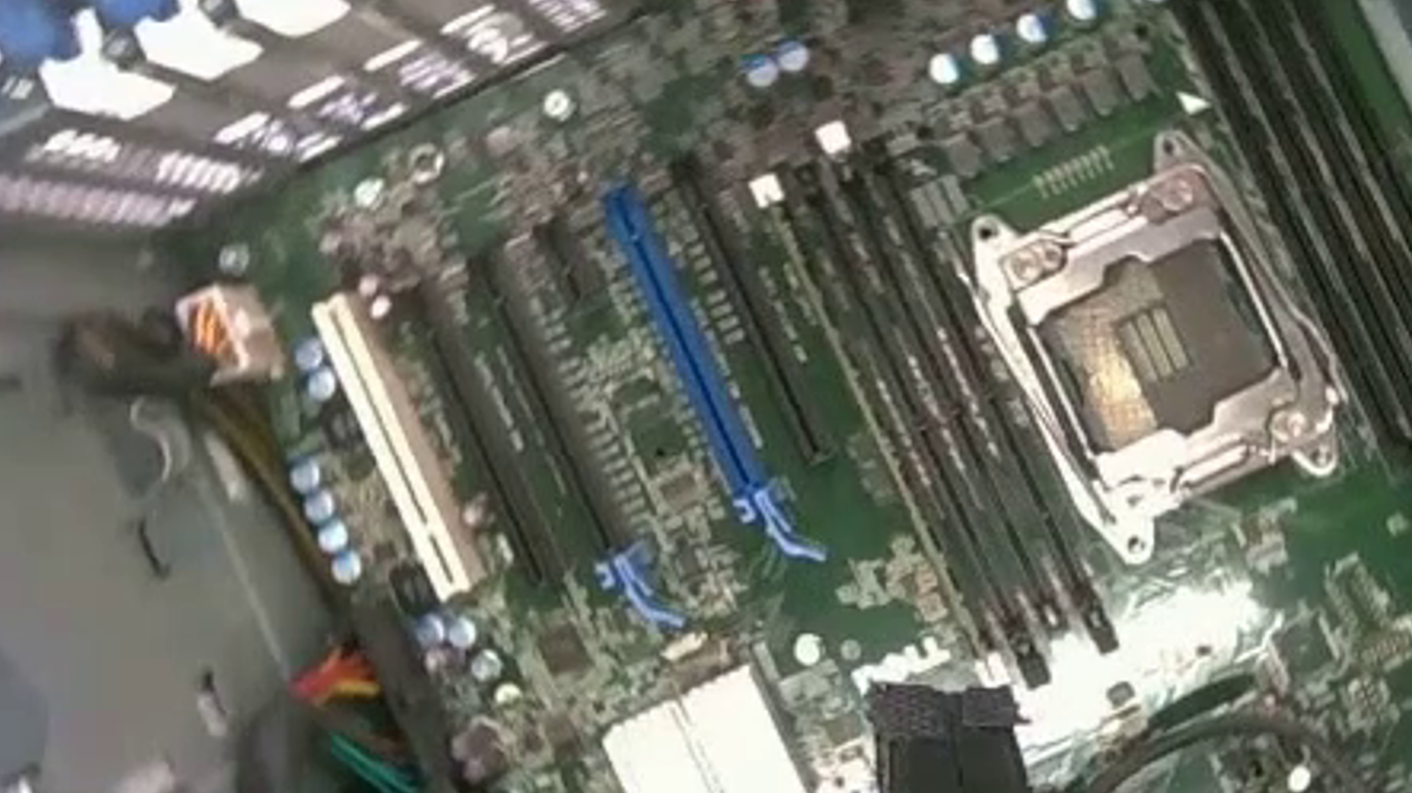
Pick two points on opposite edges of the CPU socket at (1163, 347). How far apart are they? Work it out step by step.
Real span ≈ 8.2 cm
Opposite edges: (1092, 204), (1229, 478)
Span in pixels = √((1229 - 1092)² + (478 - 204)²) = 306 px
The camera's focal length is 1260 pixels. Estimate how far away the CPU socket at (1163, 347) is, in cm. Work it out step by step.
Distance = focal length · real span / span in pixels = 1260 · 8.2 / 306 = 33.8 cm
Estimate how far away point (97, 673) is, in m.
0.255
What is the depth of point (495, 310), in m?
0.341
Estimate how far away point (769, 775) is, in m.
0.332
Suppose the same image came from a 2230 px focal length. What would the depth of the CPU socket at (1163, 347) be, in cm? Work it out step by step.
Distance = focal length · real span / span in pixels = 2230 · 8.2 / 306 = 59.8 cm
